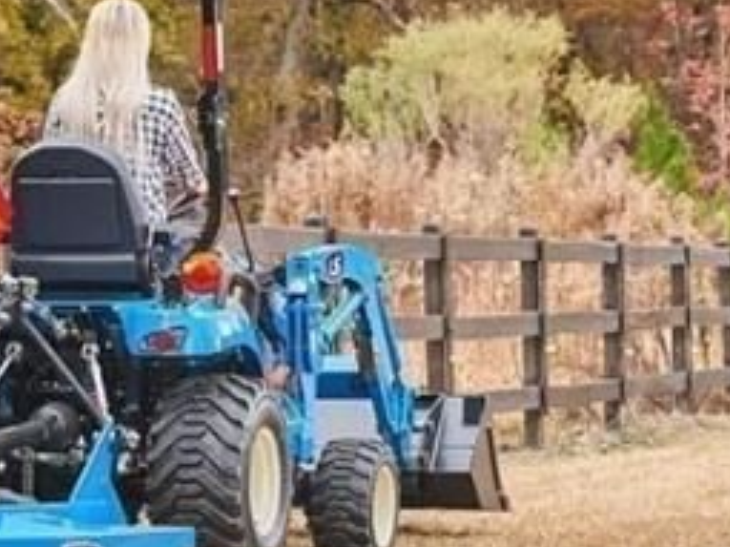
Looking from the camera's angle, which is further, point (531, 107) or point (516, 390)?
point (531, 107)

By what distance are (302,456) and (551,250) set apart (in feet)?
43.0

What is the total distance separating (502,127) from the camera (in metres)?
47.3

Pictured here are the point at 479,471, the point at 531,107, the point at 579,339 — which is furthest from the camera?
the point at 531,107

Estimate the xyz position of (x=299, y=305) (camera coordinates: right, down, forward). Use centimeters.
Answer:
(-19, 9, 1670)

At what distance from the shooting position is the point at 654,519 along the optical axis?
1836 cm

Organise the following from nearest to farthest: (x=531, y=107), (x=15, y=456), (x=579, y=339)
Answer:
(x=15, y=456) < (x=579, y=339) < (x=531, y=107)

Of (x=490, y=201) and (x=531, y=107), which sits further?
(x=531, y=107)

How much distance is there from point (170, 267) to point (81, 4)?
31612 mm

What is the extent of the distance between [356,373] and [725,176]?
188ft

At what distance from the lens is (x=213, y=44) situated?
586 inches

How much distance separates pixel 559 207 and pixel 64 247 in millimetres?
23461

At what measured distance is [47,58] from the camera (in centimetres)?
5122

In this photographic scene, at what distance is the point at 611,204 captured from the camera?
38.8 metres

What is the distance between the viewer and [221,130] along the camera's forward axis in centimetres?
1493

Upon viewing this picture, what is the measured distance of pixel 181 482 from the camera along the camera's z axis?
14754 mm

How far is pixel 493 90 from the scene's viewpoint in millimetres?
50408

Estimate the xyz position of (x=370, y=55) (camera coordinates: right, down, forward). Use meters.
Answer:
(0.06, -2.43, 63.67)

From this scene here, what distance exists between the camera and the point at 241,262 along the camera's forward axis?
55.1 ft

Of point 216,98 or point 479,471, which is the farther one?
point 479,471

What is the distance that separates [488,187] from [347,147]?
1.82 meters

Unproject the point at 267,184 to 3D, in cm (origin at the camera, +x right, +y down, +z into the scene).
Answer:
(-70, -64, 4089)

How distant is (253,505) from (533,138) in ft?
103
